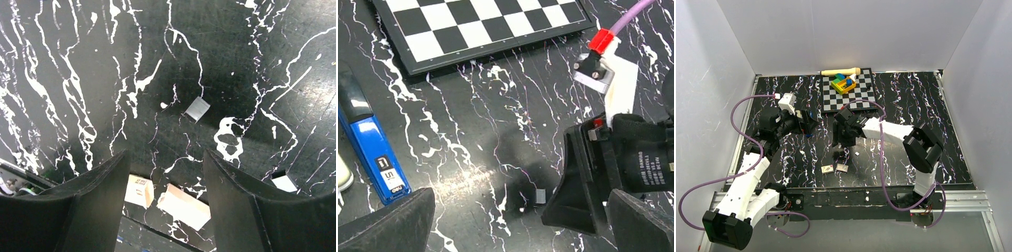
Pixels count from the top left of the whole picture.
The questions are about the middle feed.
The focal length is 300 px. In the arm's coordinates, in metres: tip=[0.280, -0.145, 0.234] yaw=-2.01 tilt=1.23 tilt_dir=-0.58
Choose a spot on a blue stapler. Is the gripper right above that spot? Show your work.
Blue stapler: pixel (369, 147)
Where the gripper would land: (449, 232)
Offset right in the picture ≈ -0.091 m
Offset up in the picture ≈ 0.073 m
Picture right, in the arm's axes = (cos(yaw), sin(yaw)) = (cos(-2.01), sin(-2.01)) = (-0.425, -0.905)
Picture up, in the arm's axes = (-sin(yaw), cos(yaw)) = (0.905, -0.425)
Move = offset right * picture right + offset up * picture up = -0.091 * (-0.425, -0.905) + 0.073 * (0.905, -0.425) = (0.105, 0.051) m
Goal = tip + move = (0.280, -0.145) + (0.105, 0.051) = (0.385, -0.094) m
Distance to move = sqrt(0.105^2 + 0.051^2) = 0.117 m
Lined up (within 0.02 m)? 0.117 >= 0.02, so no
